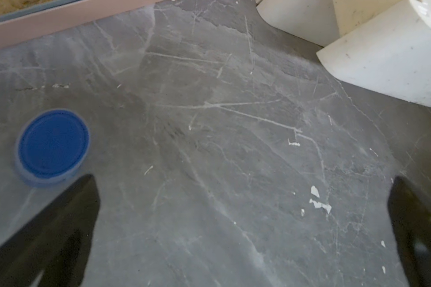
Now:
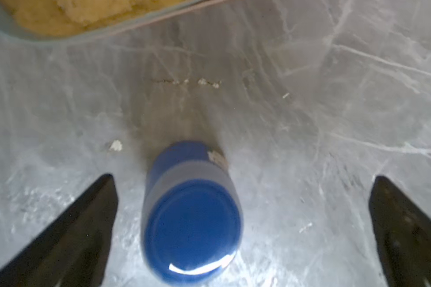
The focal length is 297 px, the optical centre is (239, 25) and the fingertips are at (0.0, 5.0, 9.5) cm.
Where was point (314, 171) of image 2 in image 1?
[148, 130]
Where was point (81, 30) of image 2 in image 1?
out of view
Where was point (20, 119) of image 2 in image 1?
out of view
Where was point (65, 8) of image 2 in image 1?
out of view
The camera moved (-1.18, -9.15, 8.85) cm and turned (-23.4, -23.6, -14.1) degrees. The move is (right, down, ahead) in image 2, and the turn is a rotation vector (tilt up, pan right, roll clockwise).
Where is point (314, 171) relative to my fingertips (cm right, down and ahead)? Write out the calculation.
In image 1: (148, 130)
Lens distortion: small
Without the rotation = (148, 130) rotated by (23.4, 23.6, 14.1) degrees = (269, -6)
Shift in y = -6 - 171 = -177 px
Pixels from centre = -6 - 25 = -31 px
Depth = (focal length * move down - pixels from centre * move ahead) / shift = (297 * (-9.15) - (-31) * 8.85) / (-177) = (-2717.55 - (-274.35)) / (-177) = -2443.2 / (-177) = 13.8 cm
Right of the camera ~ 3.5 cm
Down from the camera ~ 6.4 cm
Offset = (right, down, depth) - fingertips = (3.5, 6.4, 13.8) - (0.0, 5.0, 9.5) = (3.5, 1.4, 4.3) cm
Between the fingers? no
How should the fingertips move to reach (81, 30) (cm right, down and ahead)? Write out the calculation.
In image 1: out of view, so can't triangulate
Estimated depth ~ 8.1 cm
Right of the camera = (x - centre x) * depth / focal length = (81 - 239) * 8.1 / 297 = -4.3 cm
Down from the camera = (y - centre y) * depth / focal length = (30 - 25) * 8.1 / 297 = 0.1 cm
Offset = (right, down, depth) - fingertips = (-4.3, 0.1, 8.1) - (0.0, 5.0, 9.5) = (-4.3, -4.9, -1.4) cm
Between the fingers? no
